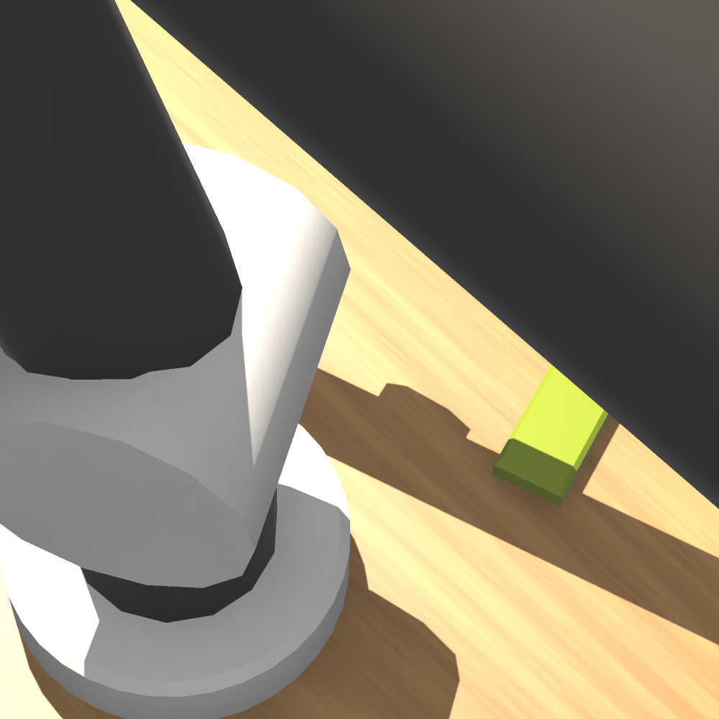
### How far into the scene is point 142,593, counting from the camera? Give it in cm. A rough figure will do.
approx. 74 cm

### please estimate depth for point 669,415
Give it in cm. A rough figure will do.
approx. 33 cm

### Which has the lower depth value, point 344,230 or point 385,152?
point 385,152

